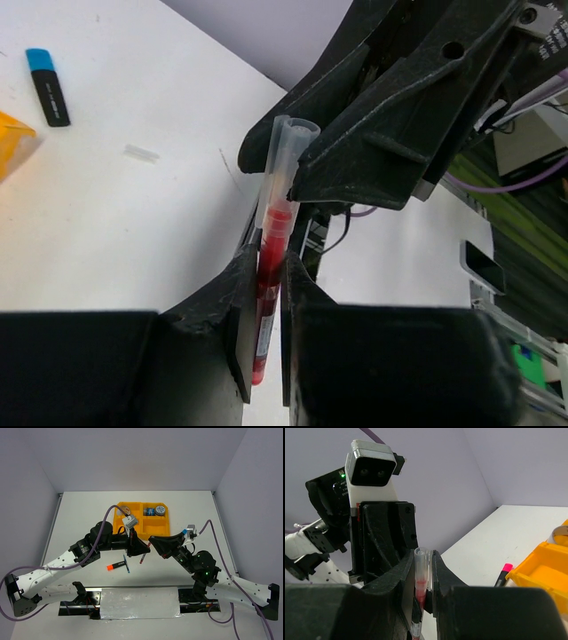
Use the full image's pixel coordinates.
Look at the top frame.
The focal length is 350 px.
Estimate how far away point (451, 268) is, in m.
0.738
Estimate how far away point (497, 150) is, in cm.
319.8
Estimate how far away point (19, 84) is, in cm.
41.9
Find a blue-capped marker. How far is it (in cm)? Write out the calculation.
Position in the image: (47, 85)
Edge pixels: (36, 91), (59, 83)
Span in pixels = √((59 - 36)² + (91 - 83)²) = 24 px
Actual span ≈ 2.8 cm
Depth = focal length × actual span / span in pixels = 350 × 2.8 / 24 = 40.8 cm
